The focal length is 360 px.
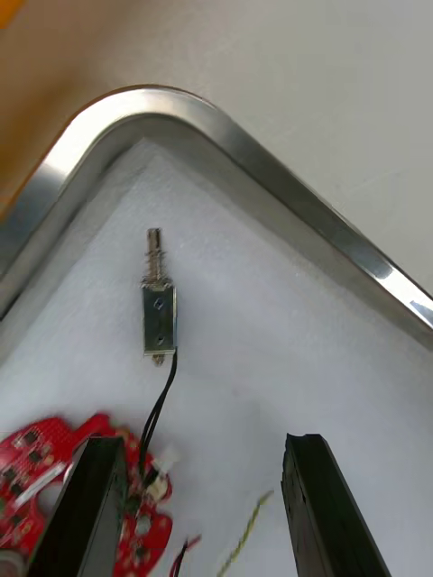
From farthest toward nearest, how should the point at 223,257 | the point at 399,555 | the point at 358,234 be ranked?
the point at 399,555 > the point at 223,257 > the point at 358,234

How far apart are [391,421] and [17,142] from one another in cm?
23.0

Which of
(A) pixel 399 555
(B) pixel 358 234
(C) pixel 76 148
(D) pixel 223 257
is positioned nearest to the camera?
(C) pixel 76 148

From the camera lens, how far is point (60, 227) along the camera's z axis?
0.14 meters

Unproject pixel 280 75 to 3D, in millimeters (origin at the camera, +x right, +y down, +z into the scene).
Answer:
(33, -92, 159)

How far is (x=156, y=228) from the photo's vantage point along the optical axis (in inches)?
6.08

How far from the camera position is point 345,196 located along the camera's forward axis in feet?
0.57

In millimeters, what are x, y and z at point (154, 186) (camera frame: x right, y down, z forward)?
(-23, -40, 152)

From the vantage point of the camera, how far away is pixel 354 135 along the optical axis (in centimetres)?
17.0

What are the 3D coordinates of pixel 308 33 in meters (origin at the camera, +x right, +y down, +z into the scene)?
(0.046, -0.112, 0.159)

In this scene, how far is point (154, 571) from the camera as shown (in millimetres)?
182

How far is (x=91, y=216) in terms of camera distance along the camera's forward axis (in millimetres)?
149

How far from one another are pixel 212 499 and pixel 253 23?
22.8cm

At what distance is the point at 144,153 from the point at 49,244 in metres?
0.05

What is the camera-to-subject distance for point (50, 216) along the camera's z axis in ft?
0.41

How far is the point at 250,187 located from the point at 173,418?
0.370 feet

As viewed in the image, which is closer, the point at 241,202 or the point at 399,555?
the point at 241,202

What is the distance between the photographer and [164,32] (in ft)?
0.48

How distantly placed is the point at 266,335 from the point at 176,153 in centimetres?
9.4

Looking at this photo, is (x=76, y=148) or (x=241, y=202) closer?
(x=76, y=148)

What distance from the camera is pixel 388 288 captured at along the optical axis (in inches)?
5.90

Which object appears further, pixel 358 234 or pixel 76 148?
pixel 358 234

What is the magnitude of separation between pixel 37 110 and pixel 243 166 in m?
0.09
